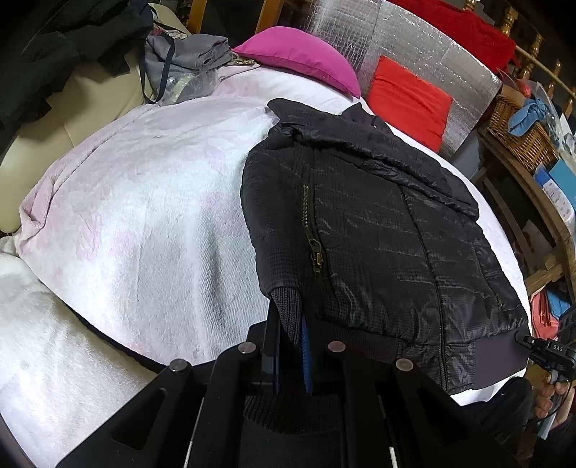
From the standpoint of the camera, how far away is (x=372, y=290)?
19.3cm

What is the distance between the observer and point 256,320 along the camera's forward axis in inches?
7.20

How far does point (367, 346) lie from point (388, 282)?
71 mm

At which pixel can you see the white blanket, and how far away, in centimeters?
[144,216], 21.1 centimeters

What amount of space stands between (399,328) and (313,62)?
644 millimetres

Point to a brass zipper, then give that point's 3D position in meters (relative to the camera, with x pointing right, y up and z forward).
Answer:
(317, 258), at (0.028, -0.010, 0.200)

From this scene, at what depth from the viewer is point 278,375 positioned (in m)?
0.065

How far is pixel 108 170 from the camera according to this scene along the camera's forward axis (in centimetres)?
23.7

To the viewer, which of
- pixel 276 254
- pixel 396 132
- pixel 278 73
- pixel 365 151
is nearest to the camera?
pixel 276 254

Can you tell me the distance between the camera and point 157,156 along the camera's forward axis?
27.0 cm

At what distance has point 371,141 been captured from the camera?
33.3 centimetres

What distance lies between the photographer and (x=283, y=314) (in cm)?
10.2

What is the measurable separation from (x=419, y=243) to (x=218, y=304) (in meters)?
0.252

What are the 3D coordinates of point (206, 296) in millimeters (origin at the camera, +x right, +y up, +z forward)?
(-72, -43, 183)

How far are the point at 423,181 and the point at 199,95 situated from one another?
560 mm

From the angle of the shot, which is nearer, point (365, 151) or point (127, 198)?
point (127, 198)

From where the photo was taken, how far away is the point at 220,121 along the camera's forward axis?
0.356 meters

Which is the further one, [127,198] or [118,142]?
[118,142]

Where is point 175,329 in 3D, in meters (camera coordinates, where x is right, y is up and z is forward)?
(-0.100, -0.073, 0.170)
